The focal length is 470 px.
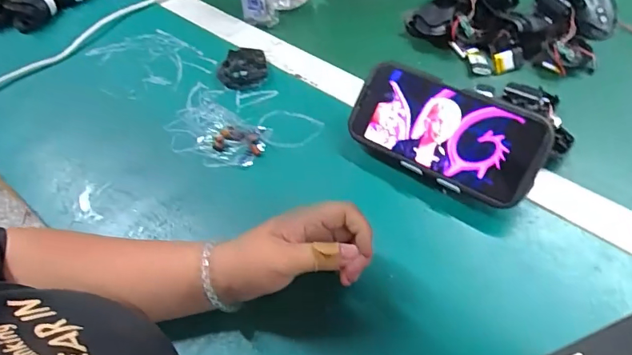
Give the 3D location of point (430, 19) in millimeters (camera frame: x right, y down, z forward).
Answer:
(134, -186, 549)

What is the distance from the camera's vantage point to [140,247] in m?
0.381

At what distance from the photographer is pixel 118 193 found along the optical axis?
487mm

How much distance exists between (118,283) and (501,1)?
1.682ft

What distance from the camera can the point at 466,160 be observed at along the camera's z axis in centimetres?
41.0

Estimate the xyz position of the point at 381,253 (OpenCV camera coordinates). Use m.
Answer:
(0.058, 0.067, 0.412)

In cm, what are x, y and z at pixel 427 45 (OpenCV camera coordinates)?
(13.4, -15.9, 56.1)

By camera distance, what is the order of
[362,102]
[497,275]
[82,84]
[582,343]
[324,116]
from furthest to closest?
1. [82,84]
2. [324,116]
3. [362,102]
4. [497,275]
5. [582,343]

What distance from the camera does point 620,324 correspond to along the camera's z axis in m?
0.351

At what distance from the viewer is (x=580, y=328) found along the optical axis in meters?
0.353

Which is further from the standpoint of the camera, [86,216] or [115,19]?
[115,19]

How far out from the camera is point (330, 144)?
19.10 inches

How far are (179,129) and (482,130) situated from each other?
12.70 inches

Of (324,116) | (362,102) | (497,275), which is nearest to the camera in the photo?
(497,275)

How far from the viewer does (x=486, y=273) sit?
39.0 cm

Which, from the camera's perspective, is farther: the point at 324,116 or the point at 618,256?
the point at 324,116

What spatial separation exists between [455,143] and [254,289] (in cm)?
21.6

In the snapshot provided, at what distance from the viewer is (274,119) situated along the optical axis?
51.2 cm

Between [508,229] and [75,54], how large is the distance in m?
0.578

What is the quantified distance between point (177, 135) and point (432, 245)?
0.301 m

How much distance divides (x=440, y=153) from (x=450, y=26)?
0.645ft

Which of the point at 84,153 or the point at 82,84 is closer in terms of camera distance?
the point at 84,153

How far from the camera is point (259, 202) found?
1.538ft
